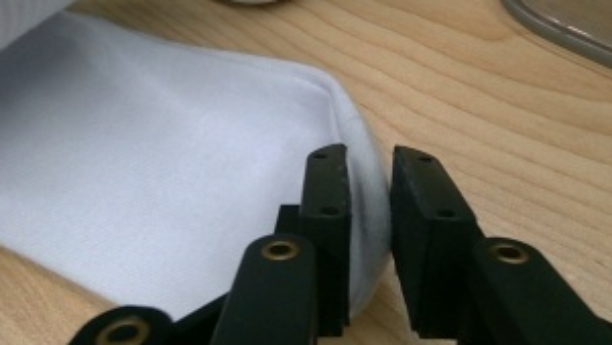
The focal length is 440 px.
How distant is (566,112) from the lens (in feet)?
0.46

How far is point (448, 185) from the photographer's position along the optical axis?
82mm

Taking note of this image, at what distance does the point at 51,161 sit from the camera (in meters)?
0.13

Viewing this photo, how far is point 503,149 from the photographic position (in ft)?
0.45

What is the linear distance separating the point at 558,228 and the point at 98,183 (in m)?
0.13

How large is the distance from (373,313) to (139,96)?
0.09m

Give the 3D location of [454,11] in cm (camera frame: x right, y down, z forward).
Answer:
(5.7, -6.2, 16.6)

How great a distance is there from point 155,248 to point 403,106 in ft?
0.29

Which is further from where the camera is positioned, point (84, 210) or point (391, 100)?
point (391, 100)

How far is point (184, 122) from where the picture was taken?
0.13 meters

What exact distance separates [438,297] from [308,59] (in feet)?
0.36

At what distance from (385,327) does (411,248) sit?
46 mm

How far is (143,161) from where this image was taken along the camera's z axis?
0.409 feet

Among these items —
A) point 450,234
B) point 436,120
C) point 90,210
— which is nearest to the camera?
point 450,234

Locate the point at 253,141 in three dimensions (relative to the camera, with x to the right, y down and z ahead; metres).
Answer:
(-0.014, -0.009, 0.121)

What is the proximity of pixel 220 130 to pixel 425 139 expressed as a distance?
0.06 m

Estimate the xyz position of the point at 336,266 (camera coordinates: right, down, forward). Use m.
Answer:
(0.005, 0.016, 0.074)

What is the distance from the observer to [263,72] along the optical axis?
134 mm

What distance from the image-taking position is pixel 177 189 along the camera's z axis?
0.12 m

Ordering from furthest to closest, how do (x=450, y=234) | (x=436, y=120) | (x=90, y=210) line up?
(x=436, y=120) → (x=90, y=210) → (x=450, y=234)

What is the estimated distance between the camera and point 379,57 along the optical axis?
15.8cm

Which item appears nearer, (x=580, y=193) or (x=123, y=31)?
(x=580, y=193)
